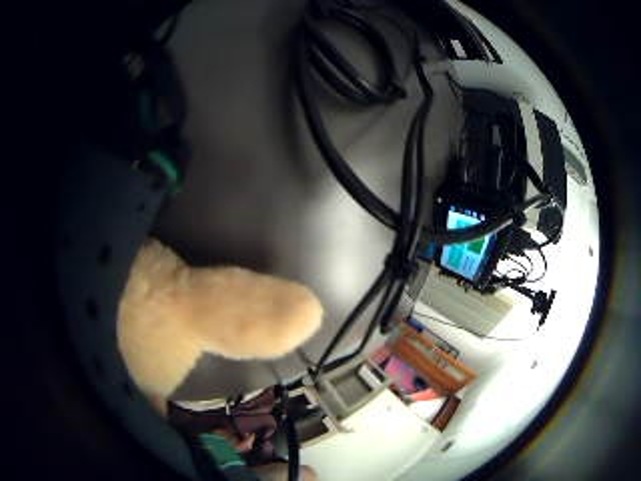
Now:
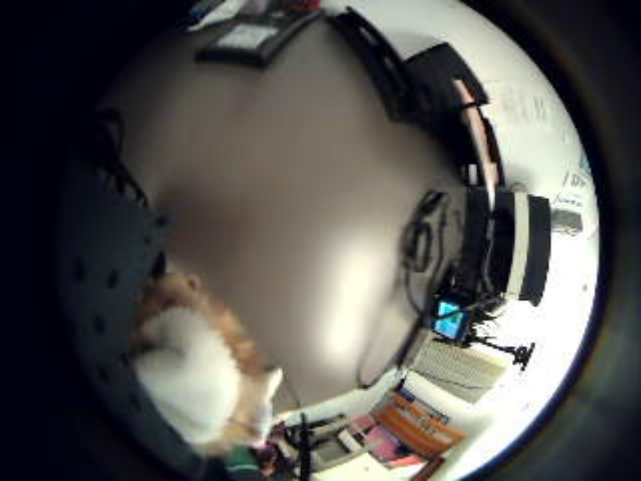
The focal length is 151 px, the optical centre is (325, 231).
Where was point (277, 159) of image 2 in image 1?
out of view
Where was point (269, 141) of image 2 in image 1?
out of view
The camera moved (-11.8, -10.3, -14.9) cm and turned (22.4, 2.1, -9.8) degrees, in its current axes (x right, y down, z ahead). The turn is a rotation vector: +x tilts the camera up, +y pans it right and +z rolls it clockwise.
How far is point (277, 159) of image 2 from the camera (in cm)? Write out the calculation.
In image 1: out of view, so can't triangulate
Depth ≈ 12.6 cm
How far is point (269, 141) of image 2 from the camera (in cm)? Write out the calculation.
In image 1: out of view, so can't triangulate
Depth ≈ 12.1 cm
